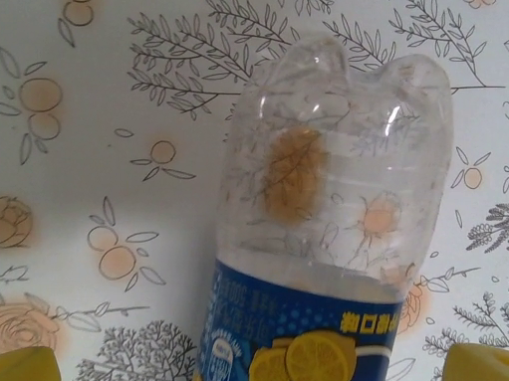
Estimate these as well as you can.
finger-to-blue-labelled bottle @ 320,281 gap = 1.0 inches
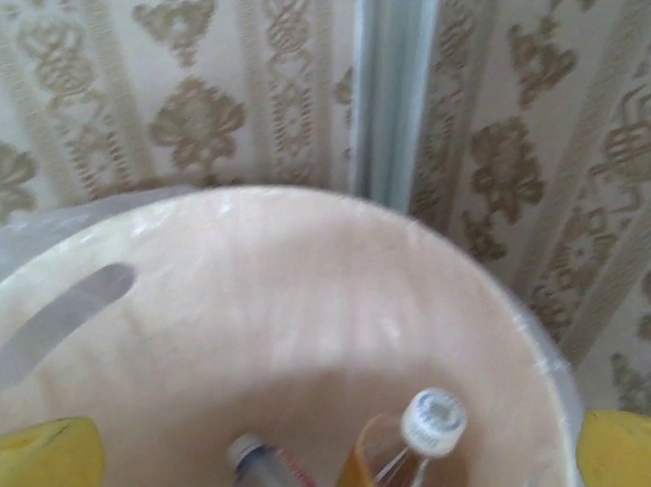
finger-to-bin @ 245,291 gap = 9.6 inches
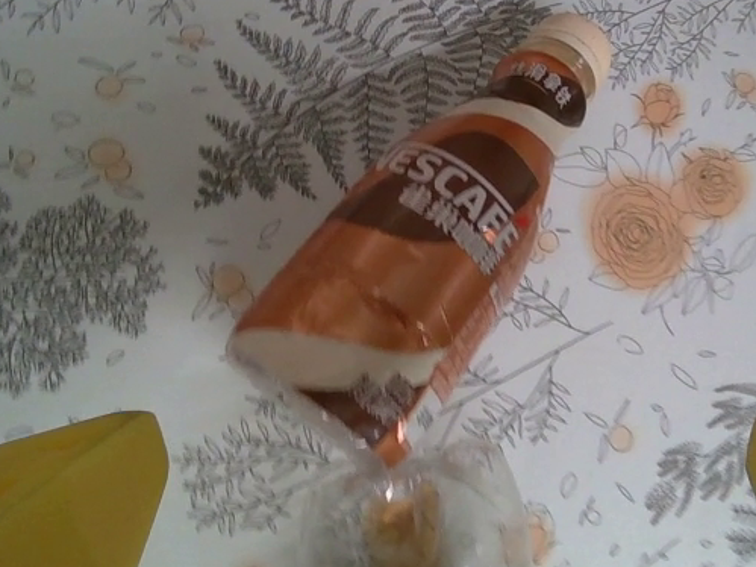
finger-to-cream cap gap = 6.1 inches
